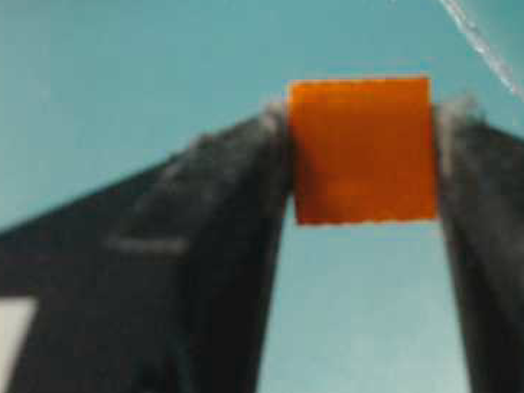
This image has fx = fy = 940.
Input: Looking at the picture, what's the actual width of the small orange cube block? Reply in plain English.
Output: About 2.3 cm.
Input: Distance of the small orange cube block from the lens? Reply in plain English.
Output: Maybe 15.3 cm.
